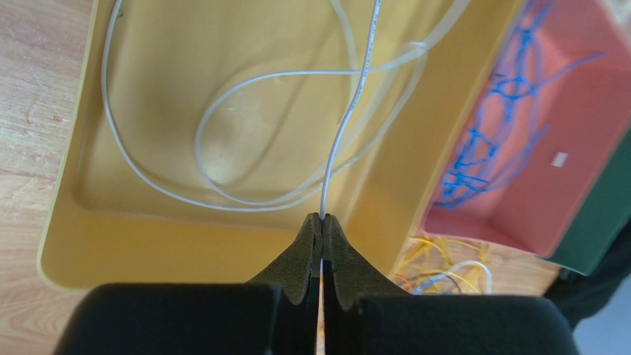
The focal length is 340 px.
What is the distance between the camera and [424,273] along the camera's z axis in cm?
34.2

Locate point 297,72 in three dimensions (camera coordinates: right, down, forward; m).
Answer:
(-0.010, -0.059, 0.193)

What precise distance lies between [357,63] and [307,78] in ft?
0.118

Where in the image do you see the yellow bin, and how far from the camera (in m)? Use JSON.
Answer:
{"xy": [64, 226], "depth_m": 0.146}

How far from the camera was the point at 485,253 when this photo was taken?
1.287 ft

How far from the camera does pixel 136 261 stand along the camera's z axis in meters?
0.151

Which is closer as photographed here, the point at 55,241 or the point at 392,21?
the point at 55,241

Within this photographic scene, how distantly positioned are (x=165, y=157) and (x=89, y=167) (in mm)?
34

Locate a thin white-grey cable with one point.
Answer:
[350, 108]

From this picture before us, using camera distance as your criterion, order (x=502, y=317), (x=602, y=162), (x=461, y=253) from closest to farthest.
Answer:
1. (x=502, y=317)
2. (x=602, y=162)
3. (x=461, y=253)

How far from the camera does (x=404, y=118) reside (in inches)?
9.07

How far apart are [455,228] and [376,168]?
8.6 cm

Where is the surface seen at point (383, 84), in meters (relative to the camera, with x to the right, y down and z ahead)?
(0.046, -0.063, 0.226)

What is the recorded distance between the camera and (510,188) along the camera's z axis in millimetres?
349

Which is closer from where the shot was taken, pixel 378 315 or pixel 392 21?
pixel 378 315

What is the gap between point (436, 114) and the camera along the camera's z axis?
208 millimetres

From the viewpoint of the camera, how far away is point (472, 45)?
0.639 feet

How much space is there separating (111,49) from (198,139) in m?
0.055

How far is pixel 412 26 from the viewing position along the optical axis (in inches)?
8.62
